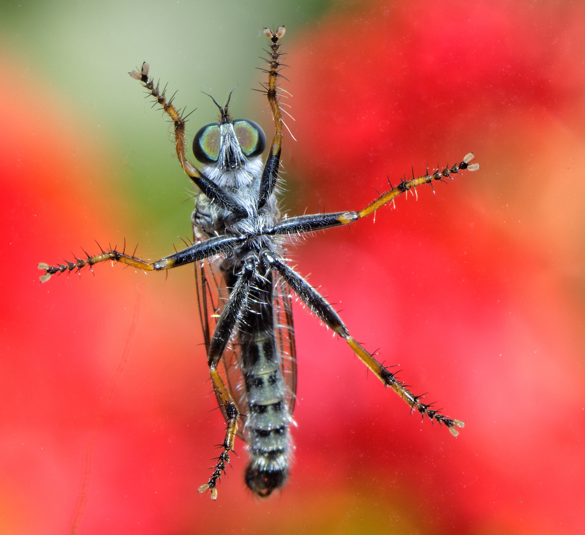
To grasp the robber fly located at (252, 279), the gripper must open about 1.8 centimetres.
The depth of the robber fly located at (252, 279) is 3.1 centimetres.
